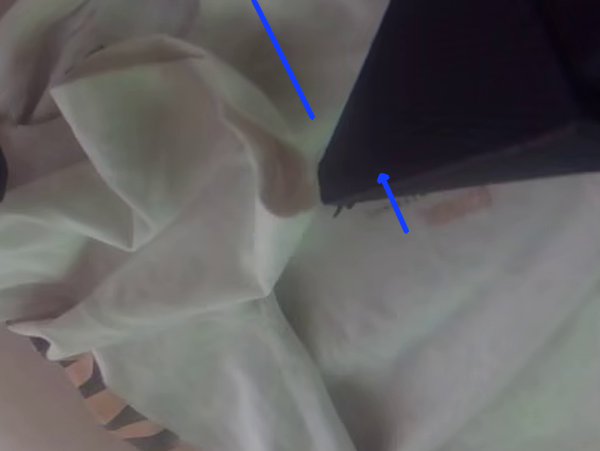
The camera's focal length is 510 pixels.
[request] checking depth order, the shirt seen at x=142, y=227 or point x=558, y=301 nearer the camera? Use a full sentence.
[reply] From the camera's viewpoint, the closer of the shirt seen at x=142, y=227 and point x=558, y=301 is the shirt seen at x=142, y=227.
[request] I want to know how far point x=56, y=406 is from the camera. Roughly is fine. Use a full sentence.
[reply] From where the picture was taken, point x=56, y=406 is about 32 centimeters away.
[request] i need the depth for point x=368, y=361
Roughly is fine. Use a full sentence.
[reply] Point x=368, y=361 is at a depth of 29 centimeters.
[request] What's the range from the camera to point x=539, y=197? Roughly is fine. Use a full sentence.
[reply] From the viewpoint of this photo, point x=539, y=197 is 24 centimeters away.
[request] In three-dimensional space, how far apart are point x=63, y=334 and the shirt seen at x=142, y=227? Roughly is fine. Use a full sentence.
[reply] distance from point x=63, y=334 to the shirt seen at x=142, y=227 is roughly 8 centimeters
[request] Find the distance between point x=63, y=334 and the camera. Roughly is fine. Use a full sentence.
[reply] From the lens, point x=63, y=334 is about 23 centimeters away.
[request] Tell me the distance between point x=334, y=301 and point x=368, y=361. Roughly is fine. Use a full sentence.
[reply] In the real scene, point x=334, y=301 and point x=368, y=361 are separated by 4 centimeters, point to point.
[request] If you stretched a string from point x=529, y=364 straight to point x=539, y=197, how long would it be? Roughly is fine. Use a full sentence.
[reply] Point x=529, y=364 and point x=539, y=197 are 12 centimeters apart.
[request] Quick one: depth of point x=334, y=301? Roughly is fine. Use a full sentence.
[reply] Judging by eye, point x=334, y=301 is 27 centimeters from the camera.
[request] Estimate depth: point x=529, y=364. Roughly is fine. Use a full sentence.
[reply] The z-distance from the camera to point x=529, y=364 is 30 centimeters.
